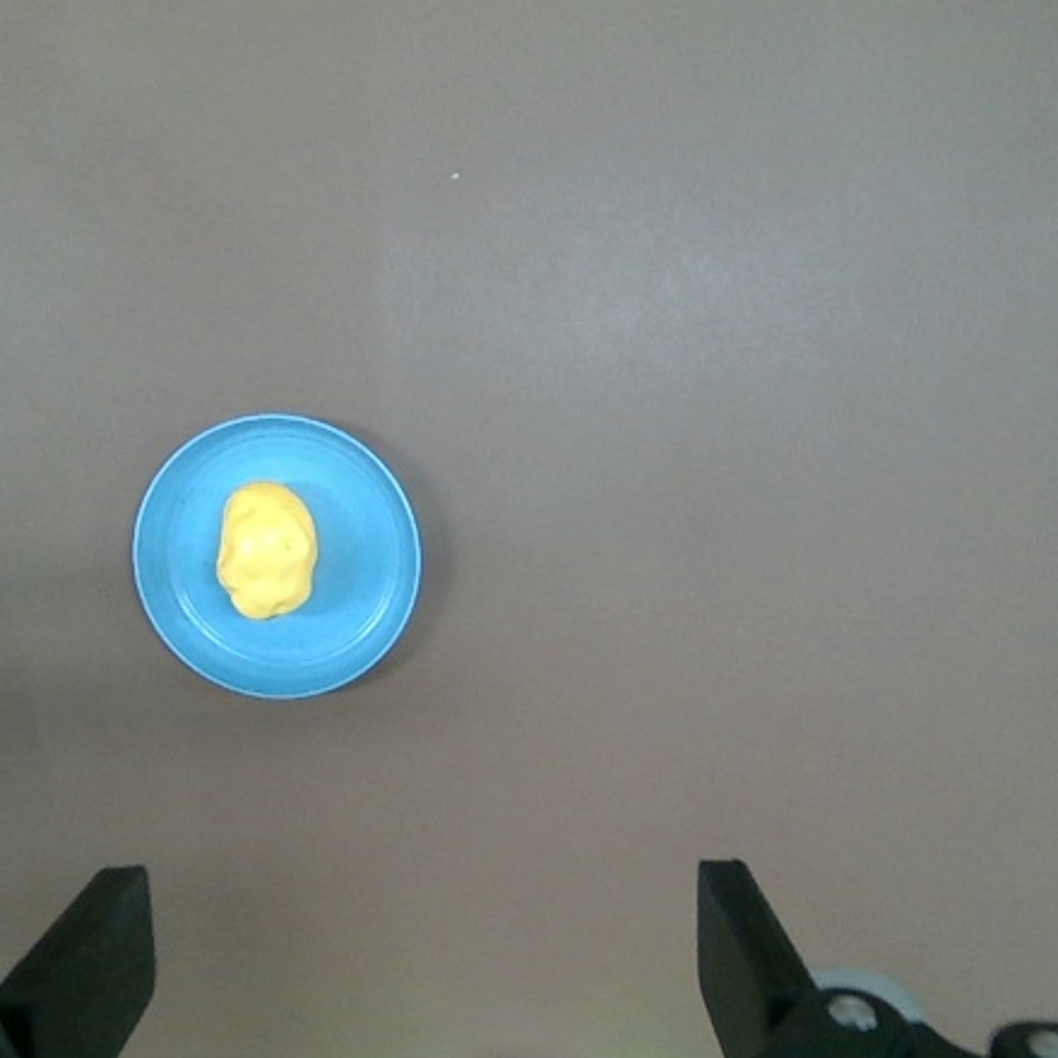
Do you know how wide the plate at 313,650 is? It measures about 0.198 m.
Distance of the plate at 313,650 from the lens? 0.665 m.
